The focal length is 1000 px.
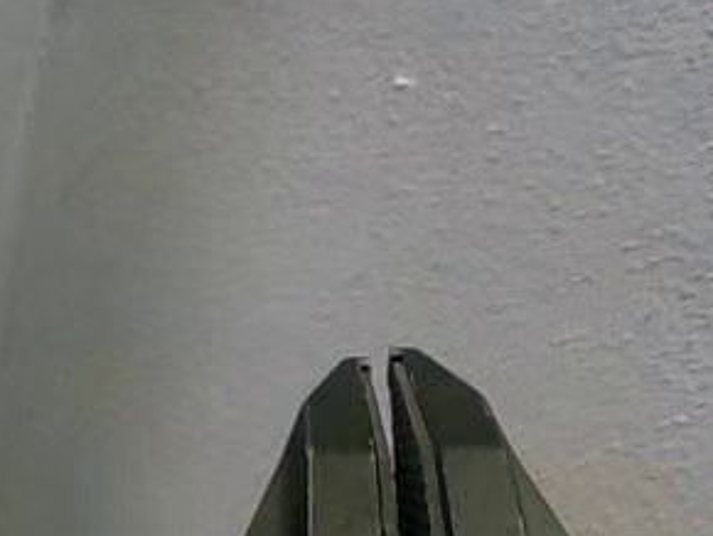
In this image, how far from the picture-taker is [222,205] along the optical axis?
450 mm

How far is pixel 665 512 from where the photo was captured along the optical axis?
283mm

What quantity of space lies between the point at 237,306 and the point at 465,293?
130 mm

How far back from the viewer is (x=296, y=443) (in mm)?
94

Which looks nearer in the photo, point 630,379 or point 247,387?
point 630,379

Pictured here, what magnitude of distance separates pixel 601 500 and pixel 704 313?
6.2 centimetres

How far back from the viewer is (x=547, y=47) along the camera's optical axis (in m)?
0.33

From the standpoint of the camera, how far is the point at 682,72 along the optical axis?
290mm

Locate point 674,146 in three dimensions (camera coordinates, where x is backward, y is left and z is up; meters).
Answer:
(-0.290, -0.089, 0.035)

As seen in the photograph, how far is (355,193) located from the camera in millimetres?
387

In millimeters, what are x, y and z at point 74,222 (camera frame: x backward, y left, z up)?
(-558, 161, 26)

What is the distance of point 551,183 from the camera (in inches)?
12.58

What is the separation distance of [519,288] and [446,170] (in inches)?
2.15

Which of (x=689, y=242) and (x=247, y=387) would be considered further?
(x=247, y=387)

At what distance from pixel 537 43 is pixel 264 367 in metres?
0.17

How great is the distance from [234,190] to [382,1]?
111 millimetres

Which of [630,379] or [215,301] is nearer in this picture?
[630,379]

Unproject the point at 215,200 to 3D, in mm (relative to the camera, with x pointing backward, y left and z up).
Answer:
(-455, 66, 31)

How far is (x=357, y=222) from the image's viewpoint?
38.4 centimetres

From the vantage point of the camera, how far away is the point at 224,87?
1.499 ft

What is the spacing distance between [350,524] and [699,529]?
0.730ft
